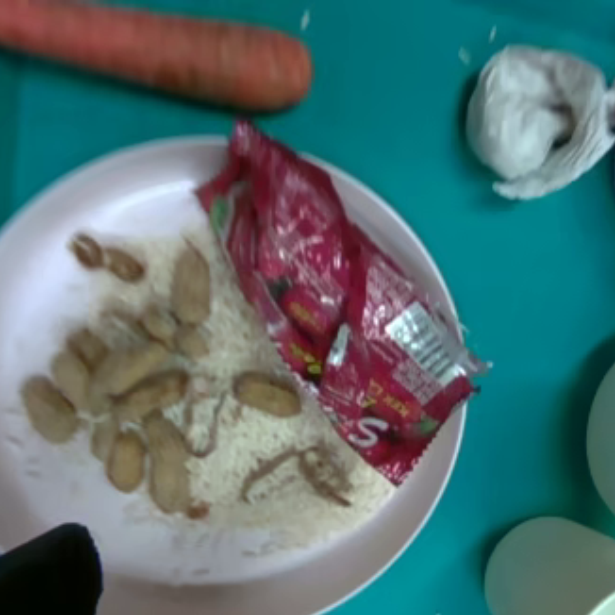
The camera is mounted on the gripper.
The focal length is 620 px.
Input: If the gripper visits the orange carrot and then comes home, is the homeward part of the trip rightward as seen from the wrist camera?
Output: Yes
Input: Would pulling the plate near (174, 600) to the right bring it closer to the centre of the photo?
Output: Yes
